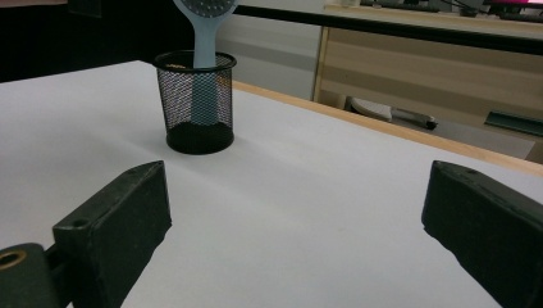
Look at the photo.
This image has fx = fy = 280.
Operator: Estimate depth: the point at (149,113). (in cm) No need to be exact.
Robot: Around 41 cm.
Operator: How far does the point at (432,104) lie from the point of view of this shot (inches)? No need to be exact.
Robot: Around 51 in.
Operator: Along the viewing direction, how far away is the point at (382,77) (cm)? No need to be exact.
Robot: Around 136 cm.
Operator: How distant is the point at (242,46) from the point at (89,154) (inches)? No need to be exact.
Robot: Around 60 in.
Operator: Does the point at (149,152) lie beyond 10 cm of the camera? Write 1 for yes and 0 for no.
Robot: 1
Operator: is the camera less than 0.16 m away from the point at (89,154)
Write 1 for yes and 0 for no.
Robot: 0
